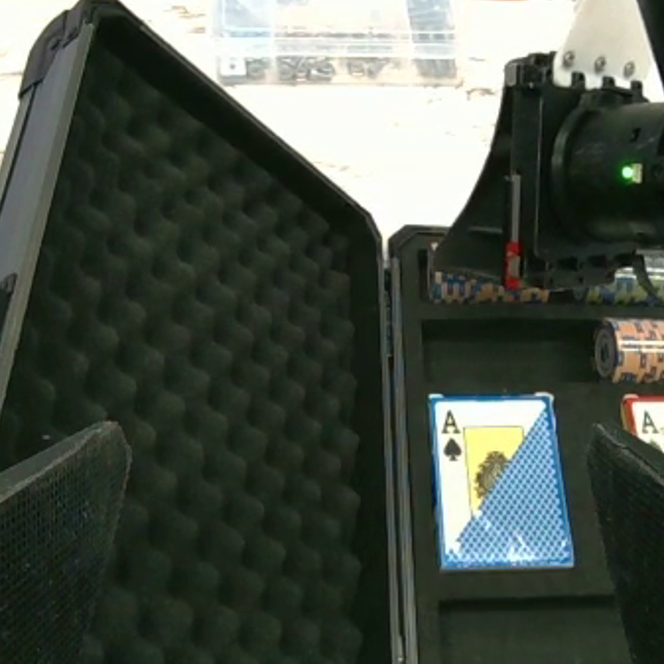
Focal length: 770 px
Is the case near (176, 284) positioned to the left or right of the gripper in this frame? Left.
The blue-backed card deck near (495, 442) is how far from the camera? Approx. 0.400 m.
how far in front of the tool tip is the case near (176, 284), along the approach Approx. 0.158 m.
how much to nudge the hand left or right for the blue-backed card deck near (495, 442) 0.061 m right.
